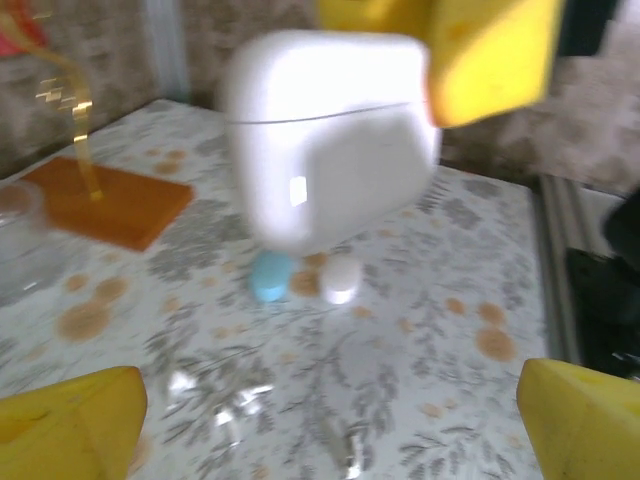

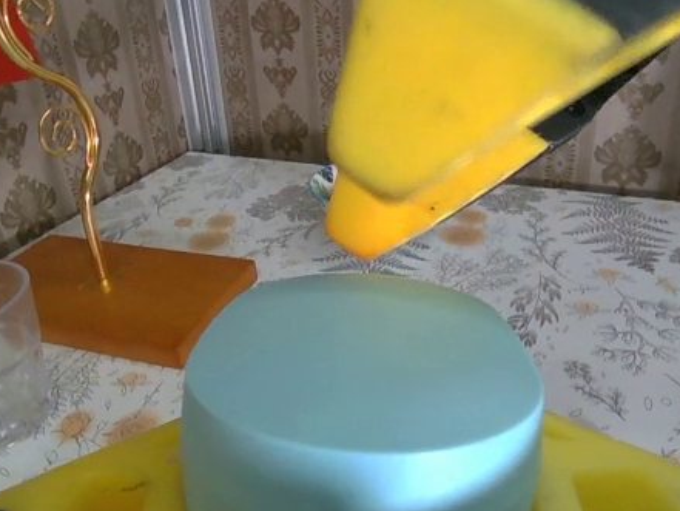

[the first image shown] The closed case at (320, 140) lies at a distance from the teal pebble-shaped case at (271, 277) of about 33 centimetres.
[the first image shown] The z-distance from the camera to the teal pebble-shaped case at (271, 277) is 40 centimetres.
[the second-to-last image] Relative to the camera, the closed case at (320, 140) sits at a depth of 7 centimetres.
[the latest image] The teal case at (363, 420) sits 5 centimetres from the camera.
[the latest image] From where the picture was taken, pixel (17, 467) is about 35 centimetres away.
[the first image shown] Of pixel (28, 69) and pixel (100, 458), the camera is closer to pixel (100, 458).
